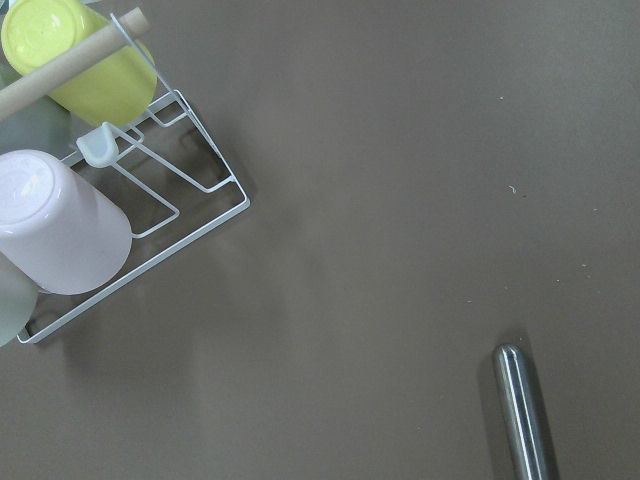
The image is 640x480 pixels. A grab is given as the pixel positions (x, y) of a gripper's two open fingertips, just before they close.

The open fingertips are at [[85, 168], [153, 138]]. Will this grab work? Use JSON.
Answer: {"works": true}

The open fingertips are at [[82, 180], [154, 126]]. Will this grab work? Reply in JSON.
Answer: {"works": true}

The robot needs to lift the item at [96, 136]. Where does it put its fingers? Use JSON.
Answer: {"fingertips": [[86, 180], [156, 133]]}

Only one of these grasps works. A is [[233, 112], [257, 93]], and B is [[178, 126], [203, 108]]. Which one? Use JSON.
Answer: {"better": "B", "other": "misses"}

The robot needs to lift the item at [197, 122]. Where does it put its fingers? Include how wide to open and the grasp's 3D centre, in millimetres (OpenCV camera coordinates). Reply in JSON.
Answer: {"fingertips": [[181, 129], [205, 113]], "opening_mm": 26, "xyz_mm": [-114, -109, 418]}

